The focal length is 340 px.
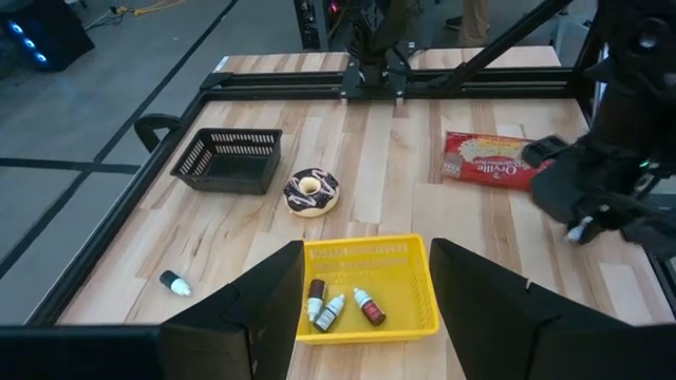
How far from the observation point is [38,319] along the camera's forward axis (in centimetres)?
43.5

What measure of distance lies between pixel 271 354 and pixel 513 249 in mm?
431

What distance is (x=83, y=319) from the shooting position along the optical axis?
17.43 inches

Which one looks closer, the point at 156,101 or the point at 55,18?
the point at 156,101

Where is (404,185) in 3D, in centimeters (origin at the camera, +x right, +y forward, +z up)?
(9.8, 52.4, 1.2)

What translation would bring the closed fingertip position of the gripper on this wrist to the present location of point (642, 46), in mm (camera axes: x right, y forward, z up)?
(212, 139, 127)

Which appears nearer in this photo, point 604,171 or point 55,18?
point 604,171

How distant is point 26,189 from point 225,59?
201.6 cm

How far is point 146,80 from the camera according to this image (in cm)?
278.4

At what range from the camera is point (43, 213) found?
6.205 ft

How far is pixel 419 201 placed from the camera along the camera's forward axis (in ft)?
1.642

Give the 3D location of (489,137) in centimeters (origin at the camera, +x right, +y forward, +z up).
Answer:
(23.8, 54.3, 8.9)

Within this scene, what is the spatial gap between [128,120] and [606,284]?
2787mm

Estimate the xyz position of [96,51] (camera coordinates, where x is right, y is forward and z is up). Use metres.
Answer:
(-2.405, 3.341, 1.405)

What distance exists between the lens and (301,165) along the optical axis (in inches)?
22.88

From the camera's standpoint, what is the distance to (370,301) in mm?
393

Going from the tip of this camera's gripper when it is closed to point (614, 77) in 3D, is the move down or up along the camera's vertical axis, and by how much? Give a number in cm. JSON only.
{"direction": "up", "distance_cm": 11.4}

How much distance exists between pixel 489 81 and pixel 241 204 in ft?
1.670

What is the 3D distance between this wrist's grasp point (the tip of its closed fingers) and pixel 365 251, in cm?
31.5

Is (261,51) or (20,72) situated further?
(20,72)

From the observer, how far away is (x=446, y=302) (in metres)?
0.094

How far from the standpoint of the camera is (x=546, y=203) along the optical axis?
0.327 meters

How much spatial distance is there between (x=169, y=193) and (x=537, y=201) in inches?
21.25

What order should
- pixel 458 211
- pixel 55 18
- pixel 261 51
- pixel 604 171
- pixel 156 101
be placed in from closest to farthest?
1. pixel 604 171
2. pixel 458 211
3. pixel 156 101
4. pixel 261 51
5. pixel 55 18

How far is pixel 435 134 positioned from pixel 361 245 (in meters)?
0.278

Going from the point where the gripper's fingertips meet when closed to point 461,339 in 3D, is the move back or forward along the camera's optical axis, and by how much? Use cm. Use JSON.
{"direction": "back", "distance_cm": 2.4}

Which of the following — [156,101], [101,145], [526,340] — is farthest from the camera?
[156,101]
